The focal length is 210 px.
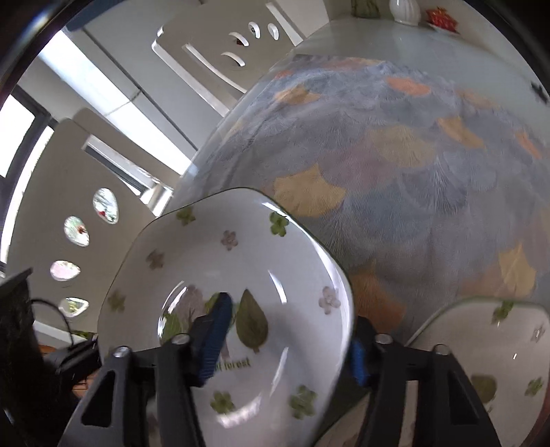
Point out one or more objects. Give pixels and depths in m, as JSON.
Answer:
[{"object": "table", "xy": [412, 137], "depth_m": 0.134}]

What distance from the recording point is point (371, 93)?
16.6cm

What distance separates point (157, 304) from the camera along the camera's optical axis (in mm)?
149

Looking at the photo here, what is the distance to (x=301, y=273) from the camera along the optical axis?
106 mm

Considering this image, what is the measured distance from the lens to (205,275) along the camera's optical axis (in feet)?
0.48

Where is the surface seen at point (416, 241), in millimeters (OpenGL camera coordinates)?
(87, 1, -112)

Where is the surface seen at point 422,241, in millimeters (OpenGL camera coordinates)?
(91, 1, -110)

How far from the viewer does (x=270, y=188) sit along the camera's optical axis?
161 mm

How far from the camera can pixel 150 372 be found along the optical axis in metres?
0.06

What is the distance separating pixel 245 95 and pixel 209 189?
171 mm

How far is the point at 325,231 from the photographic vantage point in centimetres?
13.5

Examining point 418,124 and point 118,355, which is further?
point 418,124

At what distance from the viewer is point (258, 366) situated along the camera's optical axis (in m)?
0.11

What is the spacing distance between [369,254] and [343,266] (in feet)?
0.06

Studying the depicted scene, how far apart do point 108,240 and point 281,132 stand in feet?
0.90

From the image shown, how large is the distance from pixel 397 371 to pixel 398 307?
56mm

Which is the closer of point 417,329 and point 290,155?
point 417,329

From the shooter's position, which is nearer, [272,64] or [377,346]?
[377,346]
